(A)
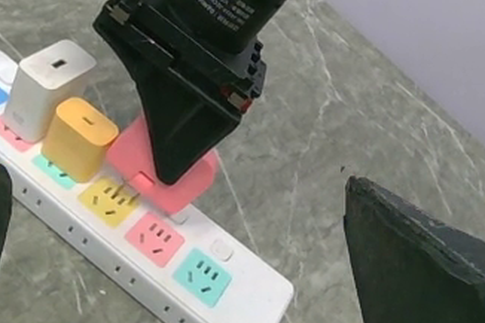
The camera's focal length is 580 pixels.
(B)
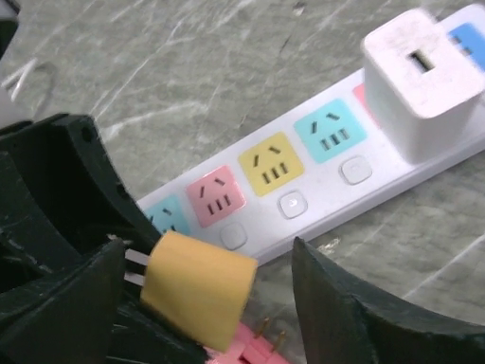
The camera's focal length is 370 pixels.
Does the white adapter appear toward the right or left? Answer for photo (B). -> right
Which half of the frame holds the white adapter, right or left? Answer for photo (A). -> left
